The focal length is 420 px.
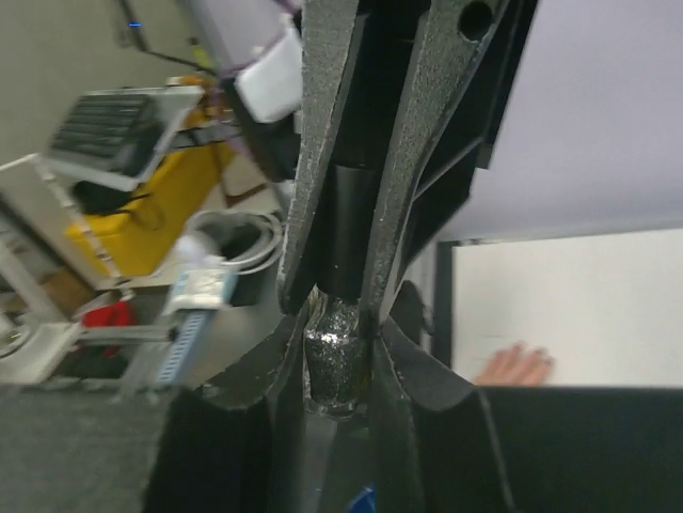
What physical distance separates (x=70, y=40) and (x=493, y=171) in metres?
2.737

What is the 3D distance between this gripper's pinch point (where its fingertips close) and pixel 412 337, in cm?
46.3

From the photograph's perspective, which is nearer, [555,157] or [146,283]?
[555,157]

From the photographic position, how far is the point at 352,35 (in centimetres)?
10.9

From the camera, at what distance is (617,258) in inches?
26.38

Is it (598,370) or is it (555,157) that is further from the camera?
(555,157)

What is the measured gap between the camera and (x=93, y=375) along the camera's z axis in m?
0.820

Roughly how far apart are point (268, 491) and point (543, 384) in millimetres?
575

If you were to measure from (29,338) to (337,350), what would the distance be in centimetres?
94.6

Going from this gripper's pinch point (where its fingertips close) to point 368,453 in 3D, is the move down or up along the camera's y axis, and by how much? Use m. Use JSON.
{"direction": "down", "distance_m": 0.238}

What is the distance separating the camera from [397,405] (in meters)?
0.073

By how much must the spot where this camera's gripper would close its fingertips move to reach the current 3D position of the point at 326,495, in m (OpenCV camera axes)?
(-0.020, 0.281, 0.381)

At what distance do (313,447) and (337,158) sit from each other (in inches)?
21.97

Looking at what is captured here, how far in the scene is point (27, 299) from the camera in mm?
2103

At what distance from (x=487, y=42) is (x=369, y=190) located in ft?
0.155

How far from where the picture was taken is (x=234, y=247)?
93.9 centimetres

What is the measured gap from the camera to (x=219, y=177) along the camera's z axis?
2.923 metres

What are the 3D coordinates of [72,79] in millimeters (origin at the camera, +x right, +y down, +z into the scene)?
(-1581, -1061, 2403)

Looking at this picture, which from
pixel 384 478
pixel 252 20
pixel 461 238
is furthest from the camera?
pixel 461 238

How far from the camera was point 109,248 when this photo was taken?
2307 mm

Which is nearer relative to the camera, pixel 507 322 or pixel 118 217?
pixel 507 322

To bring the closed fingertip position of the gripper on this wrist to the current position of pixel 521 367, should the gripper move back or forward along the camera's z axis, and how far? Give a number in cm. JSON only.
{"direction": "forward", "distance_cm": 40.9}

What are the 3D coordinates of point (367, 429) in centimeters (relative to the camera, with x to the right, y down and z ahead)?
(3.4, 23.3, 57.9)

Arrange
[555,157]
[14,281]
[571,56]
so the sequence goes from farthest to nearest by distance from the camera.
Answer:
[14,281] → [555,157] → [571,56]

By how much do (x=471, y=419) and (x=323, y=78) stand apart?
9.4 centimetres

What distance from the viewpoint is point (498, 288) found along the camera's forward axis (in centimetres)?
69.7

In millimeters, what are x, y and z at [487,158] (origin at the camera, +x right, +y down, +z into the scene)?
(53, -38, 154)
